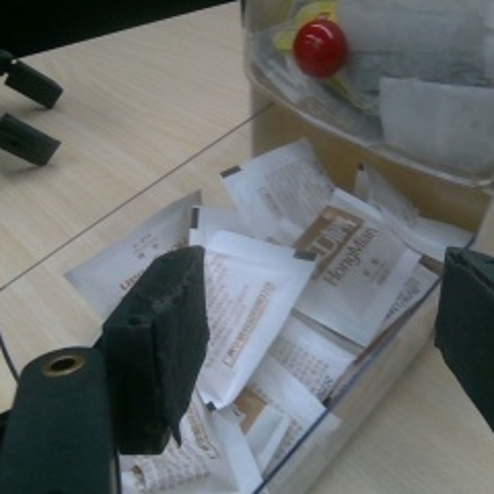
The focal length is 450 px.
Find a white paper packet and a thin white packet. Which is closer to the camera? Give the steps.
White paper packet: at (280, 186), depth ≈ 21.3 cm
Thin white packet: at (258, 272), depth ≈ 17.2 cm
Comparison: 17.2 < 21.3
Closer to the camera: thin white packet
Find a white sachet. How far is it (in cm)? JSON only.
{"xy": [206, 466], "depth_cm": 13.9}
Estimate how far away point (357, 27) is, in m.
0.137
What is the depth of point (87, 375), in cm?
6.3
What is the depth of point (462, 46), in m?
0.121
